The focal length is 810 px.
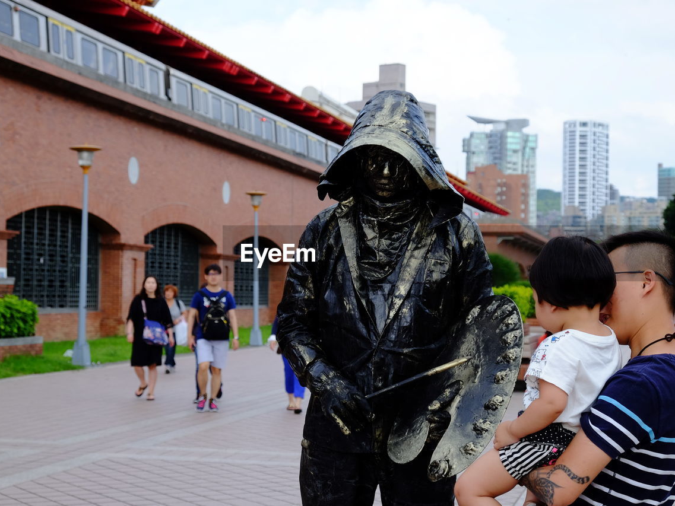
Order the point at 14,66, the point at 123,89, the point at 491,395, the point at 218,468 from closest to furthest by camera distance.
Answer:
the point at 491,395
the point at 218,468
the point at 14,66
the point at 123,89

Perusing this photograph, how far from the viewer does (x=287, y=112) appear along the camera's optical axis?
105ft

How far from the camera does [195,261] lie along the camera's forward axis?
2749cm

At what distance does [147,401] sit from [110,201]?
38.9ft

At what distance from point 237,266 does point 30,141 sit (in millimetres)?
12661

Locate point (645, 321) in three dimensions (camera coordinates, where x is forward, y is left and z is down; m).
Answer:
(2.10, -0.79, 0.18)

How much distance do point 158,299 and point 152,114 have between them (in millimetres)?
13462

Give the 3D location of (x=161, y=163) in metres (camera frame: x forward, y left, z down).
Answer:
(24.45, 5.30, -2.69)

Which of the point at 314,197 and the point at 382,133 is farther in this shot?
the point at 314,197

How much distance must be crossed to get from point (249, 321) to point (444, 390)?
95.8ft

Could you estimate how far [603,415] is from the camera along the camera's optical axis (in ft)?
6.34

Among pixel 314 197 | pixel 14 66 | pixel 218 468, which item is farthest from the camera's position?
pixel 314 197

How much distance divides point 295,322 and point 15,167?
17.3 meters

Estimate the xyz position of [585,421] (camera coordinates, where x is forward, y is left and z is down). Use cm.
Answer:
(196, -60, 41)

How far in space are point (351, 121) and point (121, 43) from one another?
106 feet

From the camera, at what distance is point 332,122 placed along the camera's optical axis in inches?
1326

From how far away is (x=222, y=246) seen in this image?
2679 centimetres

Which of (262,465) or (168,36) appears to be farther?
(168,36)

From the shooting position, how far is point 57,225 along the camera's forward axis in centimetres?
2043

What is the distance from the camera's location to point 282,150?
107 ft

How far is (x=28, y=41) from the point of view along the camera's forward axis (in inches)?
730

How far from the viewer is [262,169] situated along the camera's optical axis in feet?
103

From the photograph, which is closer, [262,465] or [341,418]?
[341,418]
